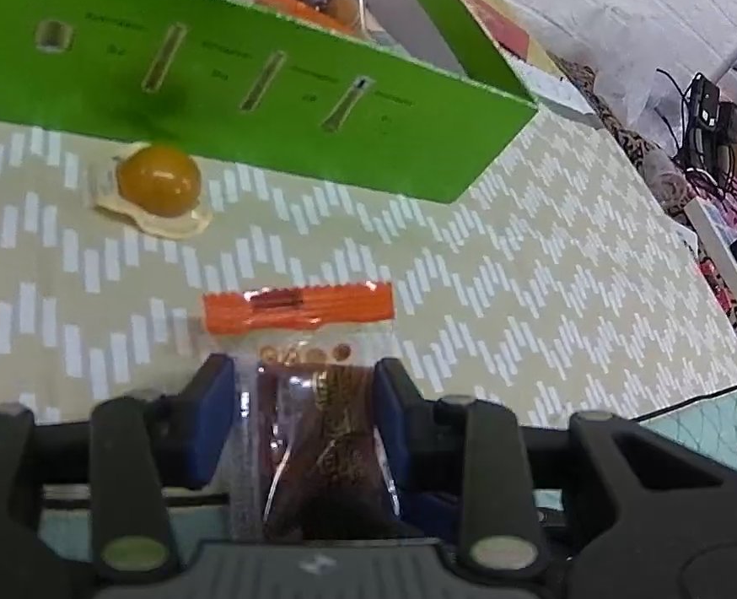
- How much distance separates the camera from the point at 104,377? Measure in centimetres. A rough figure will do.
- Roughly 16 cm
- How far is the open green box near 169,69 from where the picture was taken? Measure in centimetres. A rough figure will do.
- Roughly 19 cm
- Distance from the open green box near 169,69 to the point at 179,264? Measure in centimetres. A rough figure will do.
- Roughly 6 cm
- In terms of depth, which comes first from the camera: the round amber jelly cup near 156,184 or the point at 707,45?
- The round amber jelly cup near 156,184
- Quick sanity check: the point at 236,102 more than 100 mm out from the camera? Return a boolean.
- True
